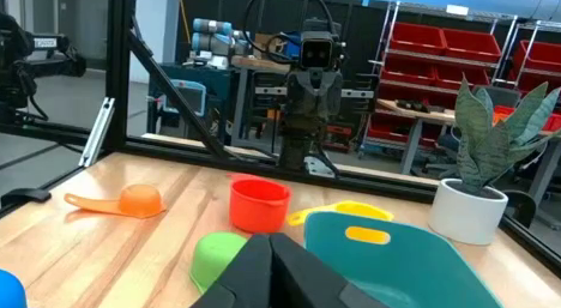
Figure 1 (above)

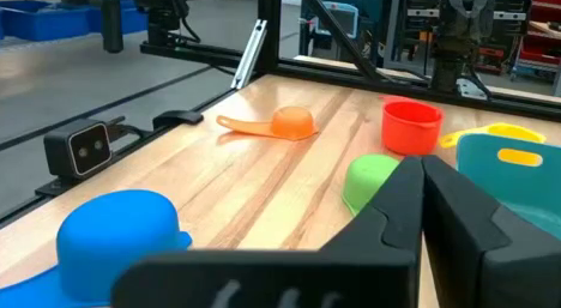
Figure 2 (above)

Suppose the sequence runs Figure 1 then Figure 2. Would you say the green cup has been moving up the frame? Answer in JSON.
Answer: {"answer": "yes"}
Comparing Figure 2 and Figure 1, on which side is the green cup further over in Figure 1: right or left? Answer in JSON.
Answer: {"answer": "left"}
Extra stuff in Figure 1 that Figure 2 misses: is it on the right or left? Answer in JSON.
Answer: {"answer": "right"}
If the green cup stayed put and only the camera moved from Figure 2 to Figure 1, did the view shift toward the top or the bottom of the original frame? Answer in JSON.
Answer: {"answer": "the top"}
